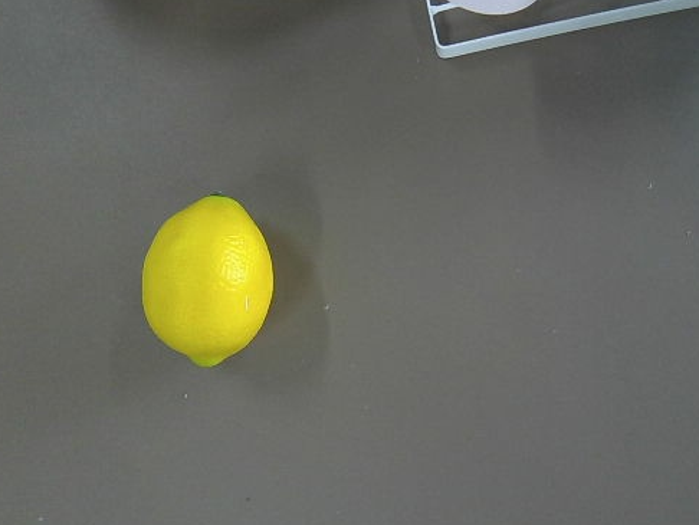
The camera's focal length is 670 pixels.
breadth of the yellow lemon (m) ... 0.072
